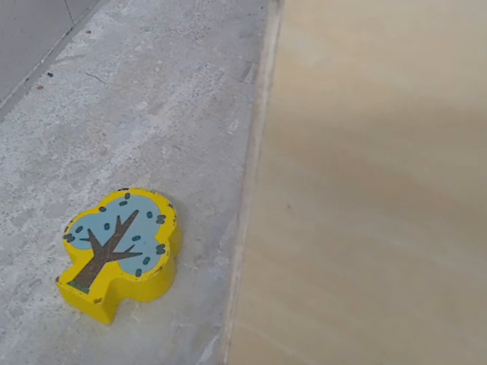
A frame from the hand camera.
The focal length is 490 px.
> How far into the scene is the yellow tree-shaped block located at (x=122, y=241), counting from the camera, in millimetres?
201 millimetres
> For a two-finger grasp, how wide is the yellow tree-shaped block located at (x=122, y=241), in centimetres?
5.2 centimetres
